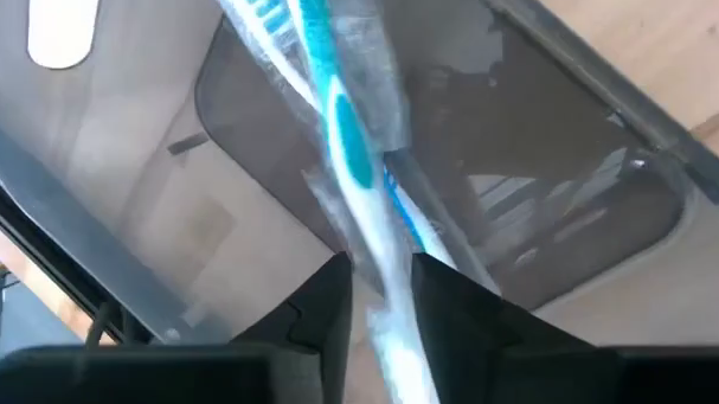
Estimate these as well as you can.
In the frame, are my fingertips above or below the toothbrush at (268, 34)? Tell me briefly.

In the frame, the fingertips are below the toothbrush at (268, 34).

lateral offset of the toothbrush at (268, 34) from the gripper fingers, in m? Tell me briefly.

About 0.038 m to the left.

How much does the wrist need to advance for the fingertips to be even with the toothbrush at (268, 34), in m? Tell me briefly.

The toothbrush at (268, 34) is 0.045 m ahead.

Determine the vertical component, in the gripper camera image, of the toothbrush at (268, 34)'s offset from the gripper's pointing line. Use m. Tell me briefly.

Should be 0.066 m up.

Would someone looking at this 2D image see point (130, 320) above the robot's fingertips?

No.

